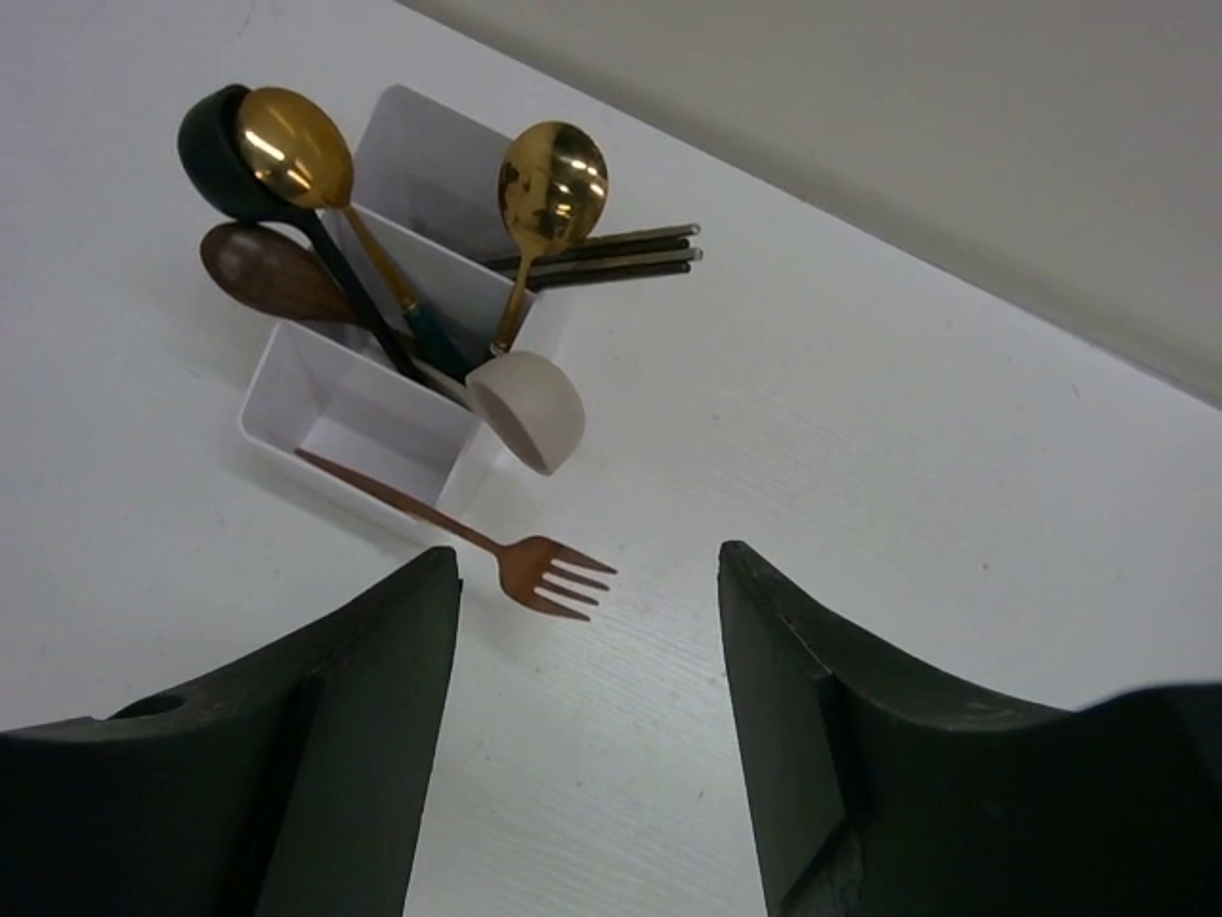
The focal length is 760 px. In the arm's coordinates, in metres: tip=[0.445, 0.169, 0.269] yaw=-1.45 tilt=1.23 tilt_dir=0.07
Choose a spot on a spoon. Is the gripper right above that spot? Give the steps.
Spoon: at (554, 170)
Where the gripper would land: (535, 671)
Error right in the image: about -0.006 m (as if seen from straight overhead; perspective puts the point's pixel right of the landing spot)
Error up in the image: about 0.153 m
Image right, in the arm's axes = (cos(yaw), sin(yaw)) = (cos(-1.45), sin(-1.45)) = (0.121, -0.993)
Image up, in the arm's axes = (-sin(yaw), cos(yaw)) = (0.993, 0.121)
Move = error right * image right + error up * image up = -0.006 * (0.121, -0.993) + 0.153 * (0.993, 0.121) = (0.151, 0.024) m
New position = tip + move = (0.445, 0.169) + (0.151, 0.024) = (0.596, 0.193) m
Length of the move = sqrt(0.151^2 + 0.024^2) = 0.153 m
Lined up (within 0.02 m)? 0.153 >= 0.02, so no
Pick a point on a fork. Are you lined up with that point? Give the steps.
Fork: at (531, 562)
Where the gripper would land: (535, 671)
Error right in the image: about -0.006 m
Error up in the image: about 0.030 m
Image right, in the arm's axes = (cos(yaw), sin(yaw)) = (cos(-1.45), sin(-1.45)) = (0.121, -0.993)
Image up, in the arm's axes = (-sin(yaw), cos(yaw)) = (0.993, 0.121)
Move = error right * image right + error up * image up = -0.006 * (0.121, -0.993) + 0.030 * (0.993, 0.121) = (0.029, 0.010) m
New position = tip + move = (0.445, 0.169) + (0.029, 0.010) = (0.474, 0.179) m
Length of the move = sqrt(0.029^2 + 0.010^2) = 0.031 m
Lined up (within 0.02 m)? 0.031 >= 0.02, so no
